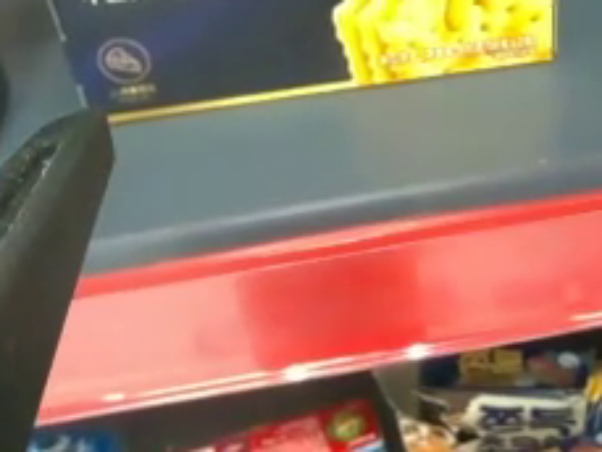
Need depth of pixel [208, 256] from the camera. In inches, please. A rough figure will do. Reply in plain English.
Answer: The distance between the lens and pixel [208, 256] is 10 in.
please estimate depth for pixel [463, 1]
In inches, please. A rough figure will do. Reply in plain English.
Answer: The depth at pixel [463, 1] is 11 in.
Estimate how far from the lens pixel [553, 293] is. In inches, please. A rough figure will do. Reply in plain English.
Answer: Pixel [553, 293] sits 10 in from the camera.
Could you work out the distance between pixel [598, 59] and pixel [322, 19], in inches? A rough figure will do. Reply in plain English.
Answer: The distance of pixel [598, 59] from pixel [322, 19] is about 4 in.
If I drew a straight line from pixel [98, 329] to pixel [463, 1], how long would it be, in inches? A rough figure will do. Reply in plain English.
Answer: Pixel [98, 329] and pixel [463, 1] sit about 6 in from each other.
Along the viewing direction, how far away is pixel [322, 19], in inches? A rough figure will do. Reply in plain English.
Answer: From where the picture was taken, pixel [322, 19] is about 11 in away.
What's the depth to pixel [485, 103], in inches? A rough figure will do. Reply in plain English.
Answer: In this image, the depth of pixel [485, 103] is roughly 11 in.
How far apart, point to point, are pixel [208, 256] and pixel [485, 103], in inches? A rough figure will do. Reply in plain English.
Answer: The 3D distance between pixel [208, 256] and pixel [485, 103] comes to 4 in.
